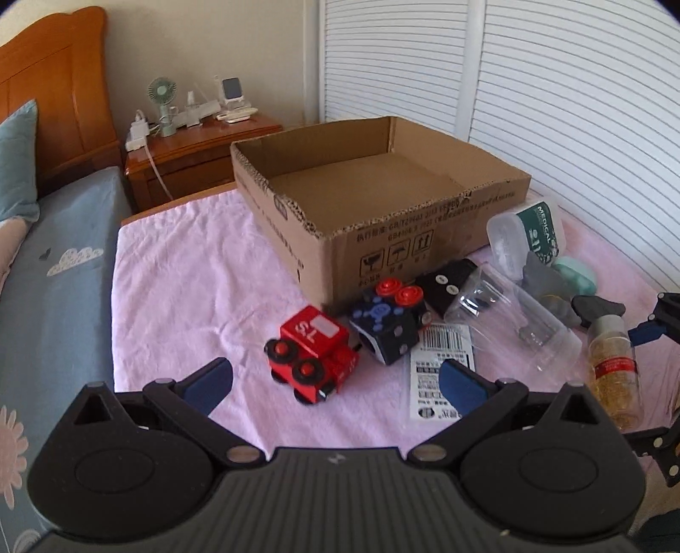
Input: I'd like the distance from the camera to the open cardboard box at (383, 187). Use m. Round it. Digits only.
Output: 0.37
Input: I'd like the distance from the camera to the wooden nightstand at (199, 153). Use m. Round it. Digits only.
Output: 0.77
Input: I'd like the distance from the camera to the dark blue toy block at (386, 328). Use m. Round it. Digits only.
Output: 0.19
Input: I'd like the distance from the camera to the small labelled plastic box at (426, 383). Use m. Round it. Digits only.
Output: 0.19
Input: I'd like the distance from the camera to the red toy train at (314, 353). Use m. Round it. Digits only.
Output: 0.19
Input: I'd like the distance from the camera to the point at (534, 428). Use m. Round it. Digits only.
Output: 0.06
Input: I need to know: is the point at (298, 57) over 0.66 m from the camera? Write 1 for yes and 0 for no.
Output: 1
